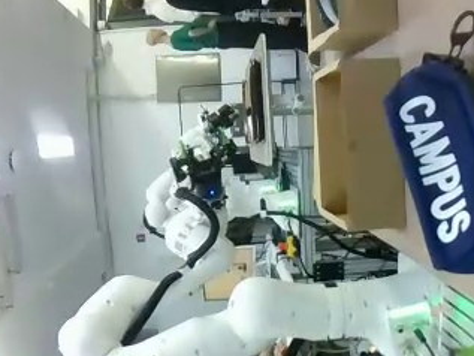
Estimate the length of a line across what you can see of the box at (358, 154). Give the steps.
True size ≈ 23.4 cm
Endpoints: (357, 58), (360, 229)
Size in pixels = sqrt((360 - 357)^2 + (229 - 58)^2) = 171 px
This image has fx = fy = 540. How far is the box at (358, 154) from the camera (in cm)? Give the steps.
Depth = focal length * true size / size in pixels = 540 * 23.4 / 171 = 73.9 cm
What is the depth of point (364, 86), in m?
0.71
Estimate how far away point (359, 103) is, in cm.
70.9
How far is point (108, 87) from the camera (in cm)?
596.0
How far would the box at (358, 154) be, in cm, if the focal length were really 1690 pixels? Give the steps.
Depth = focal length * true size / size in pixels = 1690 * 23.4 / 171 = 231.3 cm
